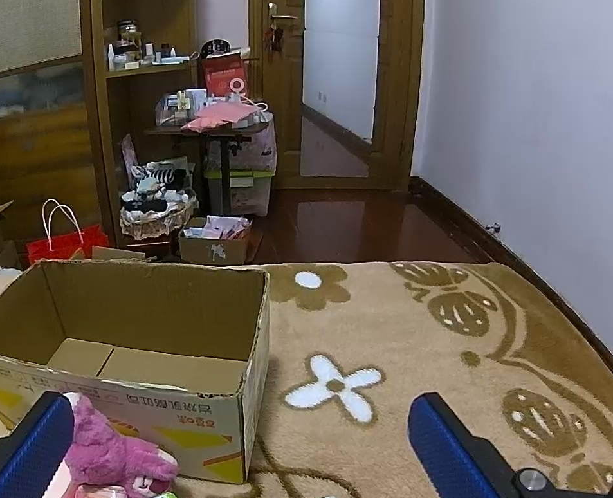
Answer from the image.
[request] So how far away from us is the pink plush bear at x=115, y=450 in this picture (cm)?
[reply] about 20.5 centimeters
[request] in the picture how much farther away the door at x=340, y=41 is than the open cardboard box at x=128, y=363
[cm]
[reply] about 149.8 centimeters
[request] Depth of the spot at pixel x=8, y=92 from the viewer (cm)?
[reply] about 113.7 centimeters
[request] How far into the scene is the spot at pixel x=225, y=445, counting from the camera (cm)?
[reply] about 24.0 centimeters
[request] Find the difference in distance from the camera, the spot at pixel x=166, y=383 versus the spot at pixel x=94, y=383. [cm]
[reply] about 14.2 centimeters
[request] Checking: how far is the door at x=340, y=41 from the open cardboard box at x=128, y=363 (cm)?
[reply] about 195.5 centimeters
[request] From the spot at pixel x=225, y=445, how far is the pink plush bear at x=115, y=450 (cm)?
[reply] about 7.4 centimeters
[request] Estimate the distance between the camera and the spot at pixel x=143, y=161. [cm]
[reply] about 152.6 centimeters
